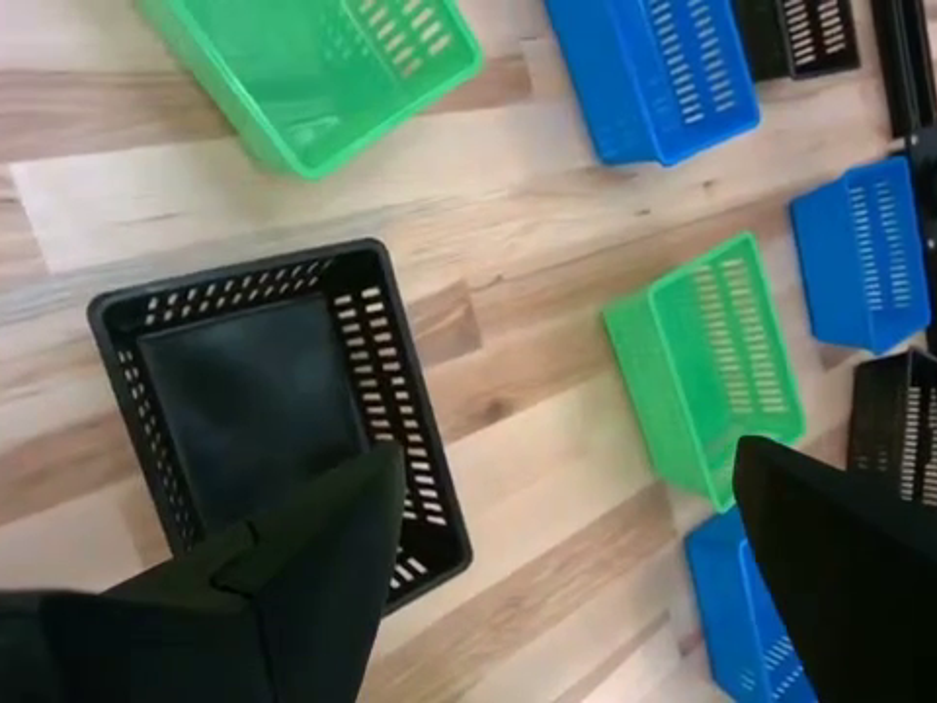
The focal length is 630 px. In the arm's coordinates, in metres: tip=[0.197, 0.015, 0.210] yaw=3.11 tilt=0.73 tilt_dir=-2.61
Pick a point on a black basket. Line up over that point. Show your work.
Black basket: pixel (260, 358)
Spot straight below the gripper: (242, 408)
Error right in the picture ≈ 0.007 m
Error up in the picture ≈ 0.023 m
Picture right, in the arm's axes = (cos(yaw), sin(yaw)) = (cos(3.11), sin(3.11)) = (-1.000, 0.032)
Picture up, in the arm's axes = (-sin(yaw), cos(yaw)) = (-0.032, -1.000)
Move = error right × picture right + error up × picture up = 0.007 × (-1.000, 0.032) + 0.023 × (-0.032, -1.000) = (-0.008, -0.023) m
Goal = tip + move = (0.197, 0.015) + (-0.008, -0.023) = (0.189, -0.008) m
Distance to move = √((-0.008)² + (-0.023)²) = 0.024 m
Lined up before moving (within 0.02 m)? 0.024 ≥ 0.02, so no
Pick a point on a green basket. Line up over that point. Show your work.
Green basket: pixel (693, 329)
Spot straight below the gripper: (242, 408)
Error right in the picture ≈ 0.317 m
Error up in the picture ≈ 0.048 m
Picture right, in the arm's axes = (cos(yaw), sin(yaw)) = (cos(3.11), sin(3.11)) = (-1.000, 0.032)
Picture up, in the arm's axes = (-sin(yaw), cos(yaw)) = (-0.032, -1.000)
Move = error right × picture right + error up × picture up = 0.317 × (-1.000, 0.032) + 0.048 × (-0.032, -1.000) = (-0.319, -0.038) m
Goal = tip + move = (0.197, 0.015) + (-0.319, -0.038) = (-0.122, -0.023) m
Distance to move = √((-0.319)² + (-0.038)²) = 0.321 m
Lined up before moving (within 0.02 m)? 0.321 ≥ 0.02, so no
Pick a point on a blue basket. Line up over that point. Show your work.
Blue basket: pixel (651, 49)
Spot straight below the gripper: (242, 408)
Error right in the picture ≈ 0.269 m
Error up in the picture ≈ 0.244 m
Picture right, in the arm's axes = (cos(yaw), sin(yaw)) = (cos(3.11), sin(3.11)) = (-1.000, 0.032)
Picture up, in the arm's axes = (-sin(yaw), cos(yaw)) = (-0.032, -1.000)
Move = error right × picture right + error up × picture up = 0.269 × (-1.000, 0.032) + 0.244 × (-0.032, -1.000) = (-0.277, -0.235) m
Goal = tip + move = (0.197, 0.015) + (-0.277, -0.235) = (-0.080, -0.220) m
Distance to move = √((-0.277)² + (-0.235)²) = 0.363 m
Lined up before moving (within 0.02 m)? 0.363 ≥ 0.02, so no
